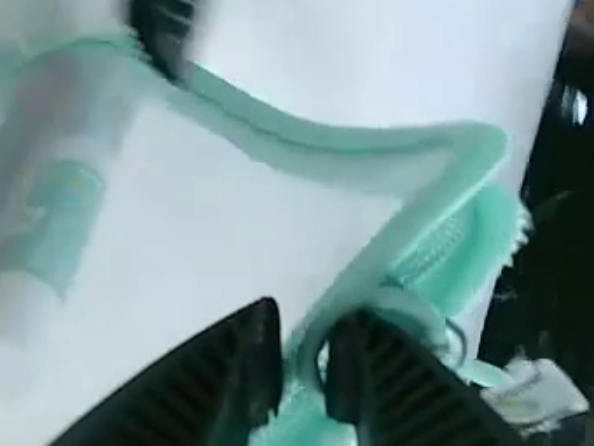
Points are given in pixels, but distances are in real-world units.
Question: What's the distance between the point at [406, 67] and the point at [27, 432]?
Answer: Approx. 23.1 cm

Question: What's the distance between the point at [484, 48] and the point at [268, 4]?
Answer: Approx. 13.8 cm

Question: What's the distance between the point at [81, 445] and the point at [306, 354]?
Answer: Approx. 4.4 cm

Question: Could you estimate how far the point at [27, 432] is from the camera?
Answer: Approx. 29.3 cm

